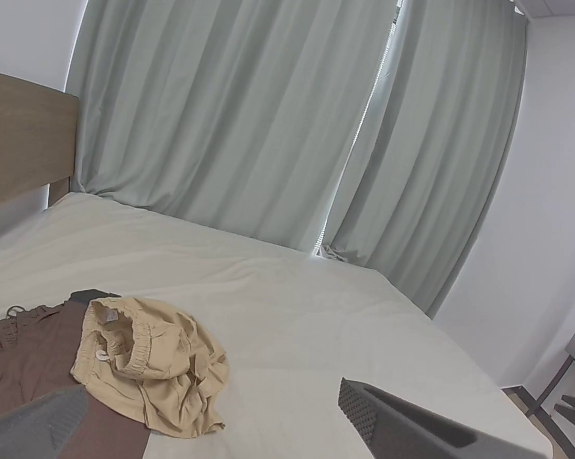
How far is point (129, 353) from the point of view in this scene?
362mm

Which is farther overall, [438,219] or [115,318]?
[438,219]

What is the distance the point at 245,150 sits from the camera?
1.38 m

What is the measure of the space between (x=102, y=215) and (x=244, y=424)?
3.257 ft

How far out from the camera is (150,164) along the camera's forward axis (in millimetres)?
1218

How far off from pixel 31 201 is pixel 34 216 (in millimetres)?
126

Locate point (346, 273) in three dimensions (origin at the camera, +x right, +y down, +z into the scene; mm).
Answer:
(344, 246, 1575)

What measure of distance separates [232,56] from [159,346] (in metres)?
1.32

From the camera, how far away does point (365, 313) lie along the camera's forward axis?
1.13 m

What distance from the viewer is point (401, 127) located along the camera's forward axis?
5.129 feet

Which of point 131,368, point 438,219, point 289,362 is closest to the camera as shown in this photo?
point 131,368

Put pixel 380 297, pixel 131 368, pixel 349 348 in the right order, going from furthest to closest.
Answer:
pixel 380 297
pixel 349 348
pixel 131 368

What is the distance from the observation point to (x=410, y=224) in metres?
1.89

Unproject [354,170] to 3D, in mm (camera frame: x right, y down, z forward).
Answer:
(391, -337, 1600)

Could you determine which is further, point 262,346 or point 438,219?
point 438,219

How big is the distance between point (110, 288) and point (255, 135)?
1.06 meters

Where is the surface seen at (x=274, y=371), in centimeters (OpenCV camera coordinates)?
(-1.8, 32.1, 57.6)

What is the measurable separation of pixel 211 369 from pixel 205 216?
3.617 ft

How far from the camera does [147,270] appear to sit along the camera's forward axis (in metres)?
0.74

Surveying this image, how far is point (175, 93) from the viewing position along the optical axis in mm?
1150

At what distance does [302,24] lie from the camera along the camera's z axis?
4.063ft

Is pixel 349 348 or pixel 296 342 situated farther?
pixel 349 348

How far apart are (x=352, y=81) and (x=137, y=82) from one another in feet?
3.62
